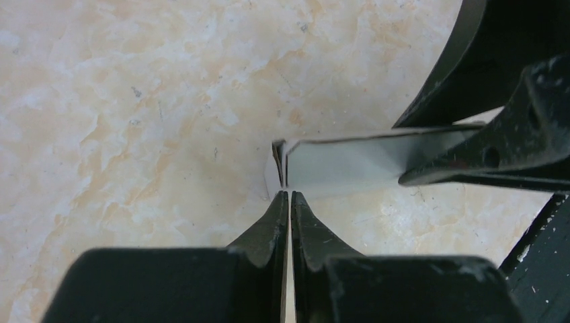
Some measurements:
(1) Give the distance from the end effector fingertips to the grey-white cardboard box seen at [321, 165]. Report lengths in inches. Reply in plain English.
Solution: The Euclidean distance from the gripper fingertips to the grey-white cardboard box is 0.9 inches.
